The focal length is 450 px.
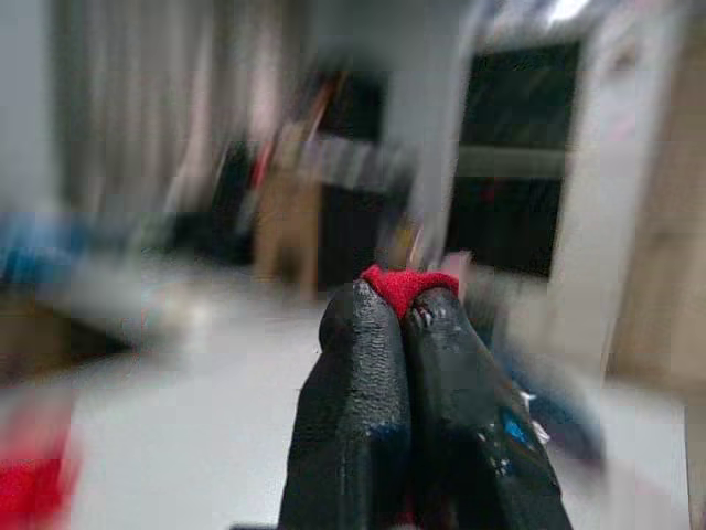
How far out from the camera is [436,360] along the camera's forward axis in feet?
0.226

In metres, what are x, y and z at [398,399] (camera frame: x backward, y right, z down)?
(-0.063, 0.006, 0.019)

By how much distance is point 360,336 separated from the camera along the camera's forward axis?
0.234 feet

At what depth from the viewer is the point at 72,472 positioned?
0.505 metres

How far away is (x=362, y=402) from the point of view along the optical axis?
2.37 inches

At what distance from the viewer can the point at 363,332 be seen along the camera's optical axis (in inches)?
2.83

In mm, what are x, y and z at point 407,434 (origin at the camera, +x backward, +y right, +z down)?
(-61, 7, 23)

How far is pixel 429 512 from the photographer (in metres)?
0.062

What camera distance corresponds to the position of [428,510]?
6.2 centimetres

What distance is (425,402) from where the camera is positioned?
64mm

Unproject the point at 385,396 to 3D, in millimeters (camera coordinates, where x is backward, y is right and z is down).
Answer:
(-62, 4, 18)

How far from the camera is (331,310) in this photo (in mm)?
83
